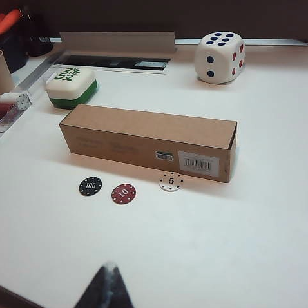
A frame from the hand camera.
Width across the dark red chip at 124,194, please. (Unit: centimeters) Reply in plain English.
In reality, the dark red chip at 124,194 is 3.8 centimeters wide.
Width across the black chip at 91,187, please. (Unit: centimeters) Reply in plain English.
In reality, the black chip at 91,187 is 3.9 centimeters wide.
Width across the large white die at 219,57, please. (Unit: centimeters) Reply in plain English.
In reality, the large white die at 219,57 is 10.8 centimeters wide.
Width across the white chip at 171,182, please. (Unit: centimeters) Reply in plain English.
In reality, the white chip at 171,182 is 3.7 centimeters wide.
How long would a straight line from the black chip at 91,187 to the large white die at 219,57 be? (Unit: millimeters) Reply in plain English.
The distance of the black chip at 91,187 from the large white die at 219,57 is about 362 millimeters.
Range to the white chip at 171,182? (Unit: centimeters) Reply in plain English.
Along the camera's viewing axis, the white chip at 171,182 is 45.5 centimeters out.
